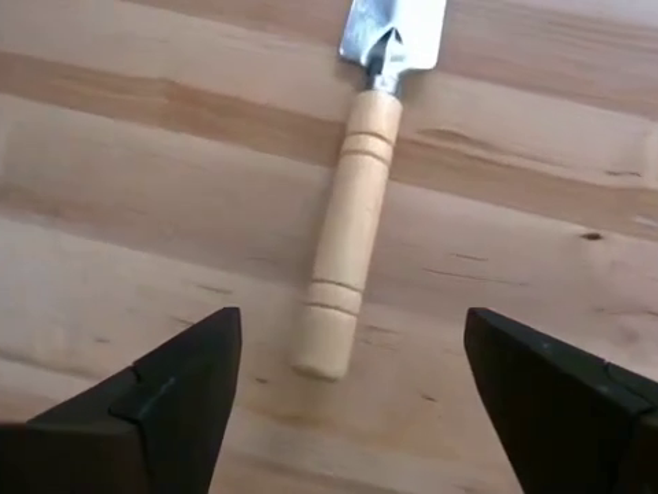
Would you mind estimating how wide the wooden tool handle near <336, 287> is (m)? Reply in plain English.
From the image, the width of the wooden tool handle near <336, 287> is estimated at 0.018 m.
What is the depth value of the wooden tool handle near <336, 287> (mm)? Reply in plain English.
From where the picture was taken, the wooden tool handle near <336, 287> is about 151 mm away.
